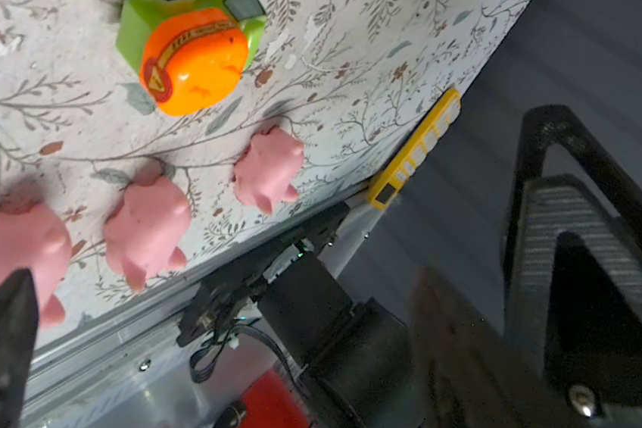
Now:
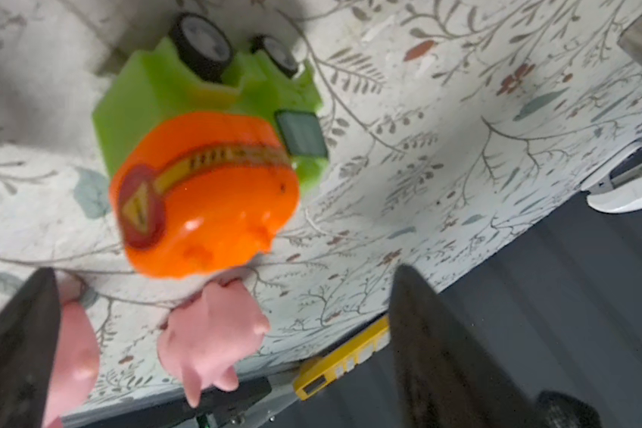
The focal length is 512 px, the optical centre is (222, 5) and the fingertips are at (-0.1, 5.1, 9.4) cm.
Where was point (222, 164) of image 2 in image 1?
[190, 40]
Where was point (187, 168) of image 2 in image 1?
[171, 50]
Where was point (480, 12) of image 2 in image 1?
out of view
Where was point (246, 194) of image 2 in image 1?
[209, 50]
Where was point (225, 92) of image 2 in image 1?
[185, 1]
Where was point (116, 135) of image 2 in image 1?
[133, 53]
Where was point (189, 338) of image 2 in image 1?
[251, 176]
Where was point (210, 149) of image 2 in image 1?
[181, 35]
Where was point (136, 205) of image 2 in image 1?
[154, 80]
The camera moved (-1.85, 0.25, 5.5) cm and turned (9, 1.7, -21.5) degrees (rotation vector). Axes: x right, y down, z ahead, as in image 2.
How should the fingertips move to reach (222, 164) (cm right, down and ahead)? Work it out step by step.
Match in image 1: (190, 40)
Lens distortion: small
With the camera's turn undone = (190, 40) rotated by (-9, -1.7, 21.5) degrees = (148, 103)
Shift in x = 148 - 222 = -74 px
Pixels from centre = 148 - 222 = -74 px
Depth = (focal length · move right - pixels from centre · move ahead) / shift = (512 · (-1.85) - (-74) · 5.5) / (-74) = (-947.2 - (-407)) / (-74) = -540.2 / (-74) = 7.3 cm
Right of the camera ≈ 0.0 cm
Down from the camera ≈ 2.1 cm
Offset = (right, down, depth) - fingertips = (0.0, 2.1, 7.3) - (-0.1, 5.1, 9.4) = (0.1, -3.0, -2.1) cm
Would the fingertips close on that exact spot? no
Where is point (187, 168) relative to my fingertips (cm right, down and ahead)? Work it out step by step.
Match in image 1: (171, 50)
Lens distortion: small, but non-square pixels can throw off triangulation
Estimated depth ≈ 7.5 cm
Right of the camera ≈ -0.5 cm
Down from the camera ≈ 2.2 cm
Offset = (right, down, depth) - fingertips = (-0.5, 2.2, 7.5) - (-0.1, 5.1, 9.4) = (-0.4, -2.9, -1.9) cm
Would the fingertips close on that exact spot? no
